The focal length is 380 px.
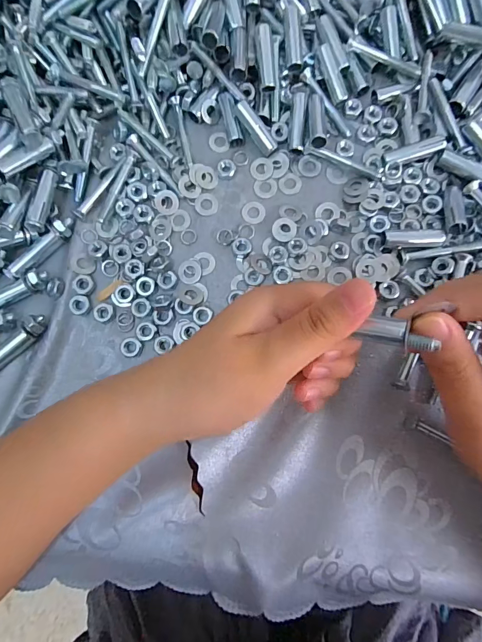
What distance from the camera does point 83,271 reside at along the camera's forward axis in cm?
25.8

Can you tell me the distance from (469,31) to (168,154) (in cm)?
21.8

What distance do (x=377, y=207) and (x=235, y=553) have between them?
242mm

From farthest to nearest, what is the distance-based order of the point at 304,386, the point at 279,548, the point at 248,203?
the point at 248,203 → the point at 279,548 → the point at 304,386

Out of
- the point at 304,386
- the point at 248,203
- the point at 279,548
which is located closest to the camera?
the point at 304,386

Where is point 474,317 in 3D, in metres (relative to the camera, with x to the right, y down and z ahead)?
(0.094, -0.001, 0.151)

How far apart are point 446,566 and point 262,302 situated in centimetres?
20.3

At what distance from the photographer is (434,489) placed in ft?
0.771

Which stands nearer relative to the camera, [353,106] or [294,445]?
[294,445]

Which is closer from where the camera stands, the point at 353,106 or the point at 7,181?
the point at 7,181

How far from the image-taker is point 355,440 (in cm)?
23.9

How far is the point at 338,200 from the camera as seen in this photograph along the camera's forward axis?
0.268 meters

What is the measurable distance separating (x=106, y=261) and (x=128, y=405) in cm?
13.1

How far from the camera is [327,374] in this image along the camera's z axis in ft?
0.588

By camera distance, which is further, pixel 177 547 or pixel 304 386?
pixel 177 547

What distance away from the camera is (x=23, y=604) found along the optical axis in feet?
3.024

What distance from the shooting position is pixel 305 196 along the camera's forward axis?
10.58 inches

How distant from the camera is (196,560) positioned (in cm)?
23.2

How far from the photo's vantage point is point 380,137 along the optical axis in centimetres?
27.2

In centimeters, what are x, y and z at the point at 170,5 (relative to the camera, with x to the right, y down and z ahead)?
(-4.6, -20.6, 24.6)

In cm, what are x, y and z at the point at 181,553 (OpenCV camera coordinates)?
(-3.6, 14.3, 23.1)

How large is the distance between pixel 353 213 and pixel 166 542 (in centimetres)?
24.9

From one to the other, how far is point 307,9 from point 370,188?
140 mm
